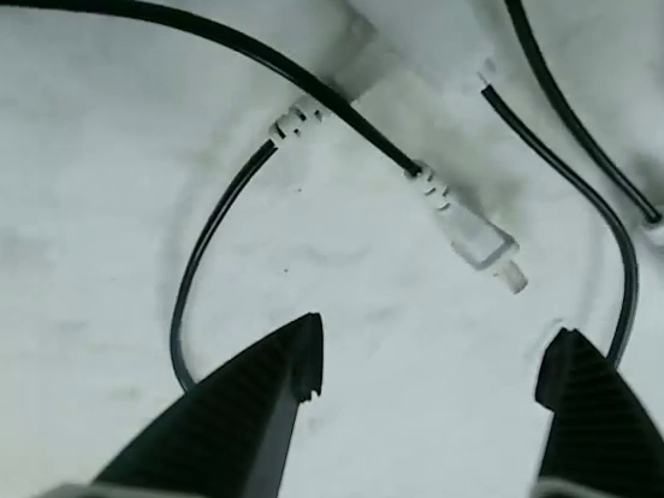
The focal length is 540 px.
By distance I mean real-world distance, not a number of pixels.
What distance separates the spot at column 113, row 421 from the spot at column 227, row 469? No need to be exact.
about 140 millimetres
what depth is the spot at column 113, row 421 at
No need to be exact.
about 205 millimetres
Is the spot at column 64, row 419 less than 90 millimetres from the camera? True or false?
false
